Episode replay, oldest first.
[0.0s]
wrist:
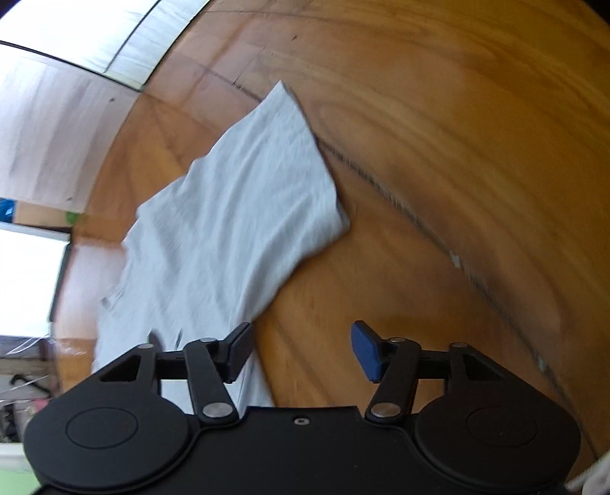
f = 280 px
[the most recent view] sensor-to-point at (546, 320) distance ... 13 centimetres
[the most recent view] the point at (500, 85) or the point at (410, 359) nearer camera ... the point at (410, 359)
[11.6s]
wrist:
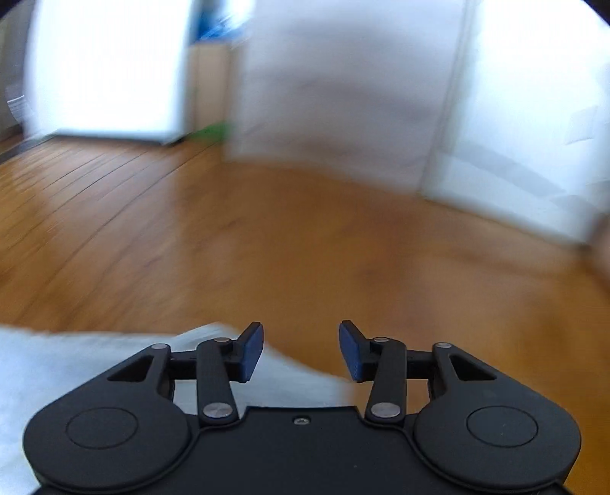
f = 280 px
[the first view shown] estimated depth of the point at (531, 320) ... 13 centimetres
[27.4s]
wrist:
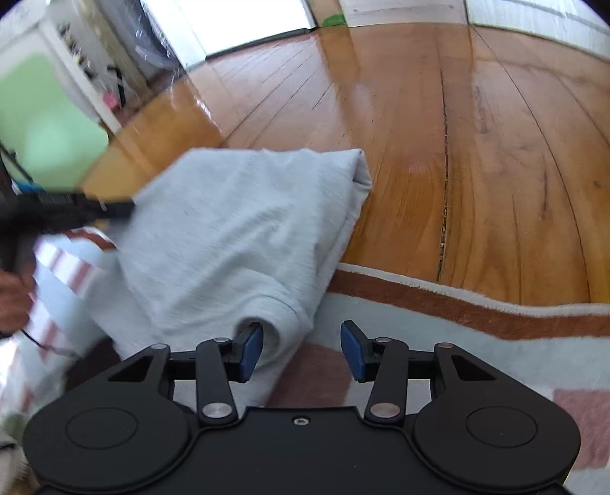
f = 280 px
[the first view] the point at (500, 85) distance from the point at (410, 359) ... 23 centimetres
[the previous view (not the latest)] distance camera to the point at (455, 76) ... 50 centimetres
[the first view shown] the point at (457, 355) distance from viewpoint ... 8 centimetres
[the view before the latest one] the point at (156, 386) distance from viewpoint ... 6 centimetres
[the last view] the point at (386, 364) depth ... 8 centimetres
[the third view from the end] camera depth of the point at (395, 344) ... 10 centimetres
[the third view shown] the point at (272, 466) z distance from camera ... 4 centimetres
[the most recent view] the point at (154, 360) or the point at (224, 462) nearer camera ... the point at (224, 462)
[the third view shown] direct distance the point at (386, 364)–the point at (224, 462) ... 5 centimetres
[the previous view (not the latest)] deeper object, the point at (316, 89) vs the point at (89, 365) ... the point at (316, 89)
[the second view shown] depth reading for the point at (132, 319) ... 21 centimetres
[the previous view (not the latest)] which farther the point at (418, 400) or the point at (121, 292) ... the point at (121, 292)
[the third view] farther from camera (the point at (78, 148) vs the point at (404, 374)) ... the point at (78, 148)
